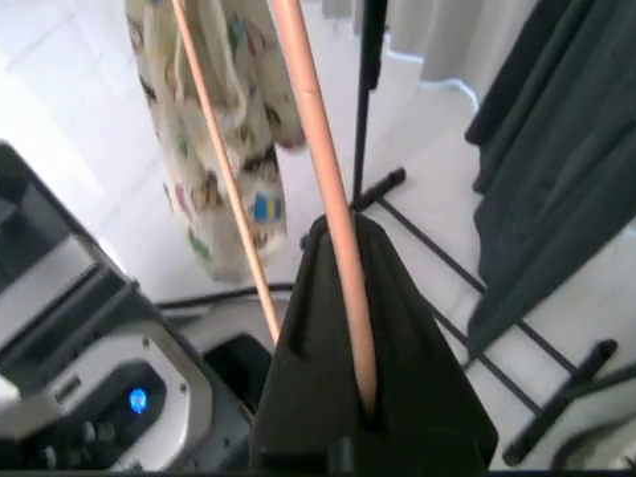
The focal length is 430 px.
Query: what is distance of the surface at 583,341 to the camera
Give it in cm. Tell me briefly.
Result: Relative to the camera, the surface at 583,341 sits at a depth of 110.8 cm.
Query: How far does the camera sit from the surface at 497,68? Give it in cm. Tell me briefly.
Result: The camera sees the surface at 497,68 at a depth of 137.0 cm.
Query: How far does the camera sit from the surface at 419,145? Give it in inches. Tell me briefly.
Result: The camera sees the surface at 419,145 at a depth of 55.9 in.
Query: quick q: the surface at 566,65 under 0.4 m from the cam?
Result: No
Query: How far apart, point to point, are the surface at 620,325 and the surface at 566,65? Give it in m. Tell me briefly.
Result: Straight-line distance, the surface at 620,325 to the surface at 566,65: 0.864 m.
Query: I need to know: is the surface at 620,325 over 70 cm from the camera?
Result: Yes
